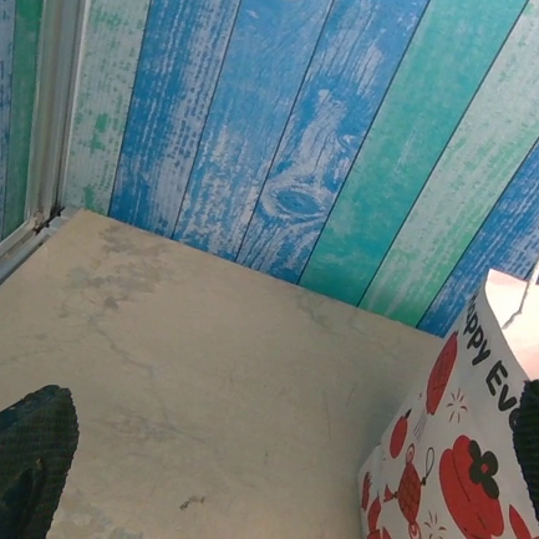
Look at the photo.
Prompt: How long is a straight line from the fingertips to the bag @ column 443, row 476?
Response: 250 millimeters

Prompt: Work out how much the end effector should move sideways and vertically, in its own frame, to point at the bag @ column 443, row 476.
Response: 92 millimeters right / 193 millimeters down

